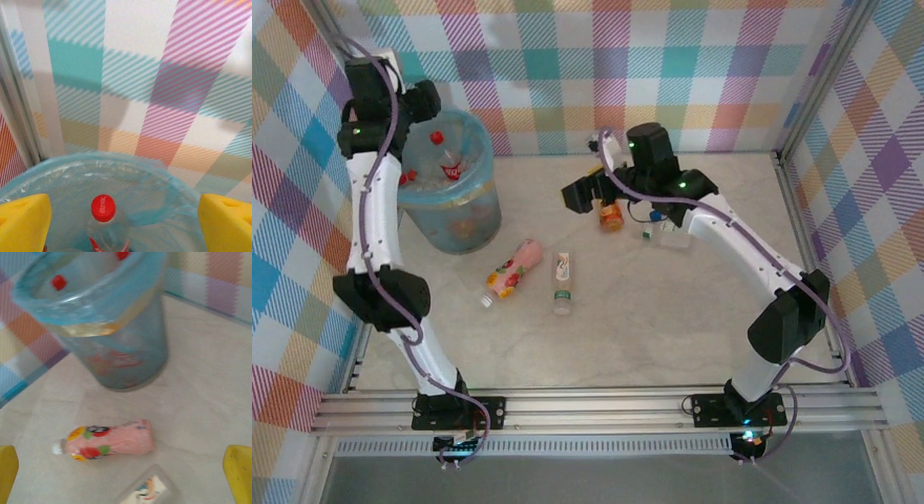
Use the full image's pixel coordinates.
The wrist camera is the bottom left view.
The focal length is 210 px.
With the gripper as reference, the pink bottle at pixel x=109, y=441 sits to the left.
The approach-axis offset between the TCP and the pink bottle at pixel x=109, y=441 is 22 cm.
